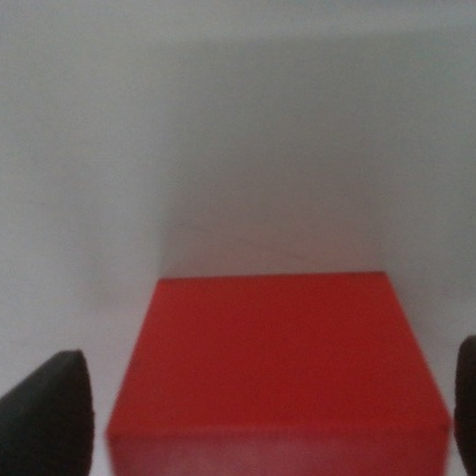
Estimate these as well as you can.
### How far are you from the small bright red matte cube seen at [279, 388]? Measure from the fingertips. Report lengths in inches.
Approximately 0.5 inches.

